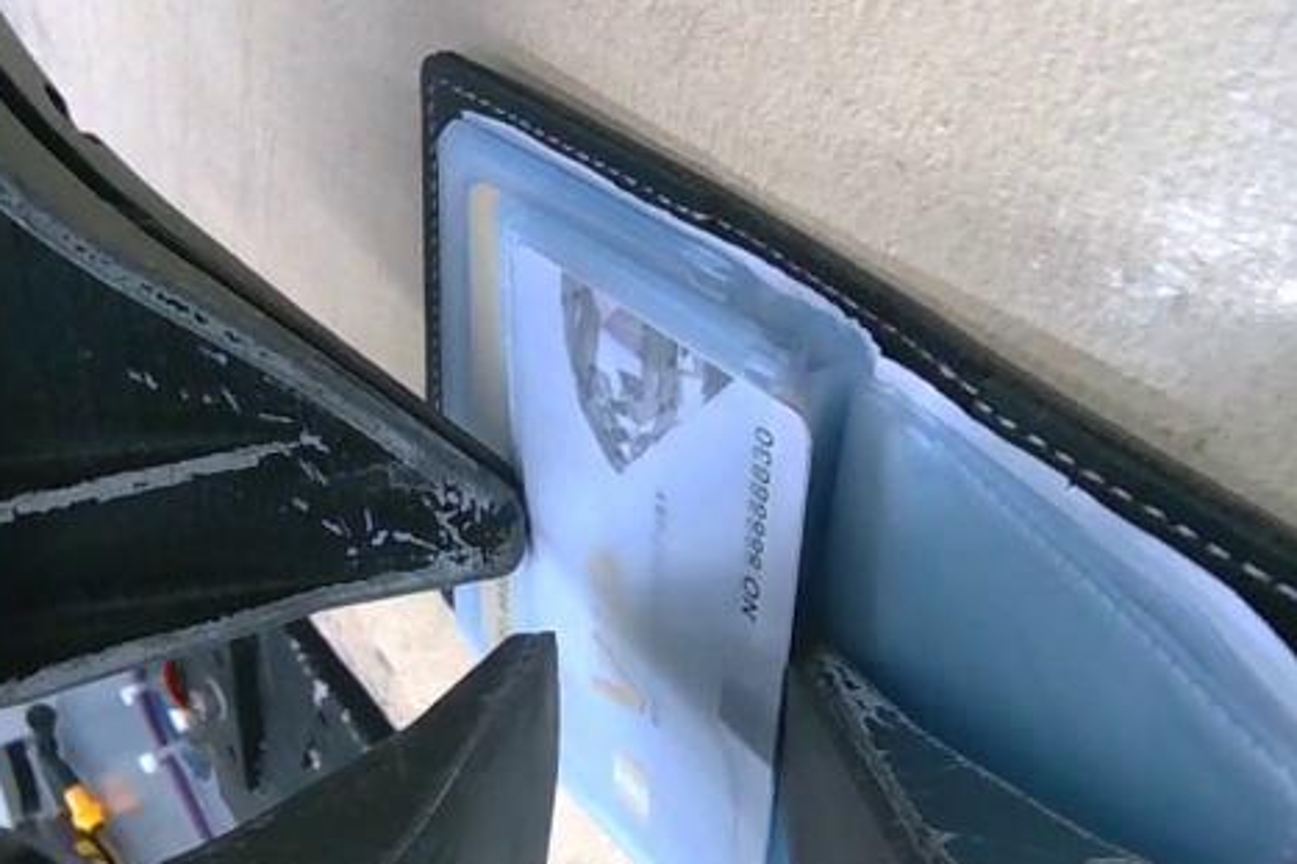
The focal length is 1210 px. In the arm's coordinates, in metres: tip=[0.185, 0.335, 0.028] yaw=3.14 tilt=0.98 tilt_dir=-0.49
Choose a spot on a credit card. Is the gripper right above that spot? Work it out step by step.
Credit card: pixel (656, 495)
Where the gripper would land: (688, 658)
Error right in the image ~ -0.005 m
Error up in the image ~ 0.021 m
Image right, in the arm's axes = (cos(yaw), sin(yaw)) = (cos(3.14), sin(3.14)) = (-1.000, 0.002)
Image up, in the arm's axes = (-sin(yaw), cos(yaw)) = (-0.002, -1.000)
Move = error right * image right + error up * image up = -0.005 * (-1.000, 0.002) + 0.021 * (-0.002, -1.000) = (0.005, -0.021) m
Goal = tip + move = (0.185, 0.335) + (0.005, -0.021) = (0.190, 0.314) m
Length of the move = sqrt(0.005**2 + (-0.021)**2) = 0.022 m
Lined up (within 0.02 m)? 0.022 >= 0.02, so no
